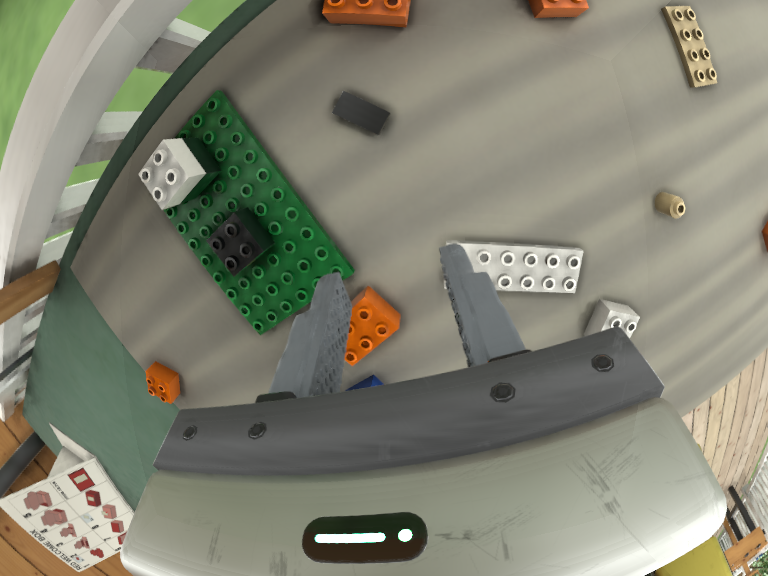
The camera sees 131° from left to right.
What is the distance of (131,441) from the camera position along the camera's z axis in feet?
1.31

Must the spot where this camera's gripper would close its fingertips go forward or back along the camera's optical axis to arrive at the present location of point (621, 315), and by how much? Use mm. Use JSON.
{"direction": "forward", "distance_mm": 48}

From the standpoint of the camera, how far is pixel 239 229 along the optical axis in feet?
0.64

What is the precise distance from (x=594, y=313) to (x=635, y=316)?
1.31 inches

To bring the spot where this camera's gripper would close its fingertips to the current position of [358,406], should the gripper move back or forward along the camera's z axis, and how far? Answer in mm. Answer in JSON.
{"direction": "back", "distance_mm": 89}

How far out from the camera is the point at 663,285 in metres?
0.21

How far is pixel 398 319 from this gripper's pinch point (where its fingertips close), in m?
0.08

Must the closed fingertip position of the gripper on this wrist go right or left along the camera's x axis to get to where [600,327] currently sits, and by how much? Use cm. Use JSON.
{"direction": "right", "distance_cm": 15.3}

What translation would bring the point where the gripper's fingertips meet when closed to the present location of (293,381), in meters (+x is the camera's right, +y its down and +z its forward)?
(-0.031, 0.032, -0.059)

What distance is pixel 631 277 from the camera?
0.680ft

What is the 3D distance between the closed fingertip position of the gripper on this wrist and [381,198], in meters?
0.07

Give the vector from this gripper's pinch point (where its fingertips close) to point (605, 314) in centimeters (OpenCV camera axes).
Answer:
(15.5, 2.4, 5.3)

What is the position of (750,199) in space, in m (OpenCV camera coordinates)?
(0.326, -0.079, 0.161)

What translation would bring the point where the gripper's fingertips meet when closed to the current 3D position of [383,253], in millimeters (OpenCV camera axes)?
(-5, -18, 69)

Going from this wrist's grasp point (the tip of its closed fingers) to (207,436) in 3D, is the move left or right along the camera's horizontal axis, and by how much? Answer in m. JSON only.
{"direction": "left", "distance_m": 0.045}

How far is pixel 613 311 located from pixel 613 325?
0.01 m

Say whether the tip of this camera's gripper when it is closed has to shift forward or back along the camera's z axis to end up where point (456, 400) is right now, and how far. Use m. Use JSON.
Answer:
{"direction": "back", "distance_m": 0.094}

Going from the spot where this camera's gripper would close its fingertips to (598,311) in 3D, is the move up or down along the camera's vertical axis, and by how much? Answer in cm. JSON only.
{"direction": "down", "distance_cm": 2.2}

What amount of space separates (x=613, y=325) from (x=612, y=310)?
0.040 feet

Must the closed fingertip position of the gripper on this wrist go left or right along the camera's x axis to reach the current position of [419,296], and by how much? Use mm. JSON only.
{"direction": "right", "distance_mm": 20}
